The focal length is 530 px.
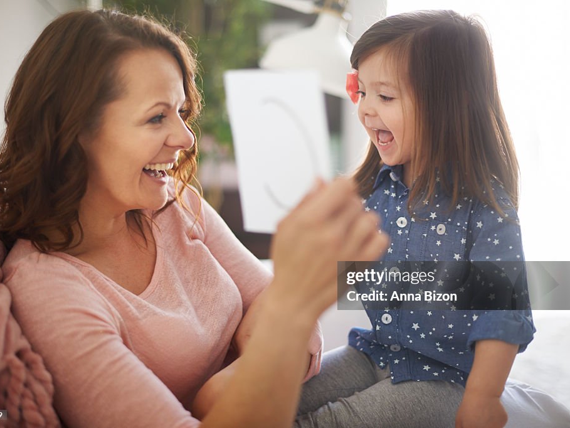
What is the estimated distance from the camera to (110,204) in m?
0.82

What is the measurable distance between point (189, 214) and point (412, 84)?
456mm

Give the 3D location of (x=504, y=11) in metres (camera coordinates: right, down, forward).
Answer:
(0.49, -0.45, 1.18)

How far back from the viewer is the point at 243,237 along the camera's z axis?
2311mm

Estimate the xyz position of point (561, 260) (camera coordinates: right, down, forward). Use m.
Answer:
(0.60, 0.10, 1.16)

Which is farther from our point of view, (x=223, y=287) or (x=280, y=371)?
(x=223, y=287)

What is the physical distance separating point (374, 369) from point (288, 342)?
0.54 m

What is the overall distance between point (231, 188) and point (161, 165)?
1.48m

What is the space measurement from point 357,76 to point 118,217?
0.49 metres

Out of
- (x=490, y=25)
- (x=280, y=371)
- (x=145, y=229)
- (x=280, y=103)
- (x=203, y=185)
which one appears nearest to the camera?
(x=280, y=371)

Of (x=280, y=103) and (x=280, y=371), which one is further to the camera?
(x=280, y=103)

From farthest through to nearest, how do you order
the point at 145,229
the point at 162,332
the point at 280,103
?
the point at 280,103 > the point at 145,229 > the point at 162,332

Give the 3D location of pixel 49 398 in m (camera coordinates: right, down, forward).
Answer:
(-0.29, 0.23, 0.64)

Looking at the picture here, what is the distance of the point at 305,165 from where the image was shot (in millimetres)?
1565

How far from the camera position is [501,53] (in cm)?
121

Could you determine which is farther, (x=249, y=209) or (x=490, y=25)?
(x=249, y=209)

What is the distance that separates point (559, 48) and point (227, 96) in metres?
1.17

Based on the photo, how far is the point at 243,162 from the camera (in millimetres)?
1941

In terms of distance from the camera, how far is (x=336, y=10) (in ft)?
3.96

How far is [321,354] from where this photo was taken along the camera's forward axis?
94 cm

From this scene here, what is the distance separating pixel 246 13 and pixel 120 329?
5.32ft

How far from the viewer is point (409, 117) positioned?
2.93 ft

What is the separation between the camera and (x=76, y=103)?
73cm
